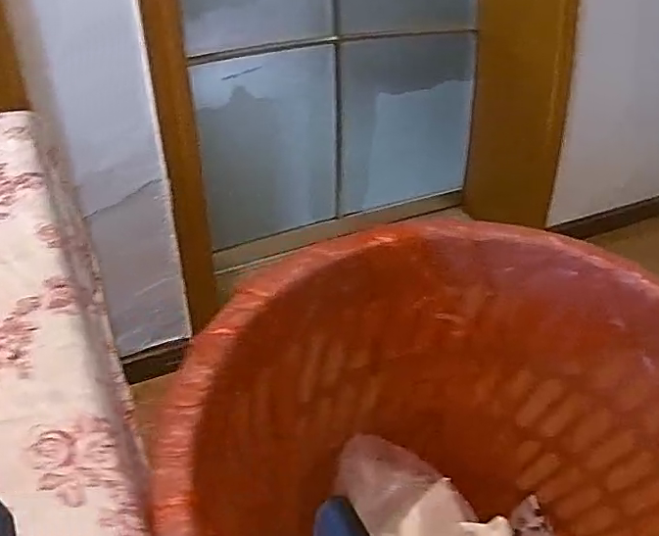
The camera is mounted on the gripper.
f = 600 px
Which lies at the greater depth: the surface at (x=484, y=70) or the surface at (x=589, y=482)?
the surface at (x=484, y=70)

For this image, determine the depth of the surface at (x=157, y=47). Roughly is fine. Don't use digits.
eighty-eight centimetres

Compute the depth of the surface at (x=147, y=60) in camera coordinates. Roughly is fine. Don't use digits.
ninety centimetres

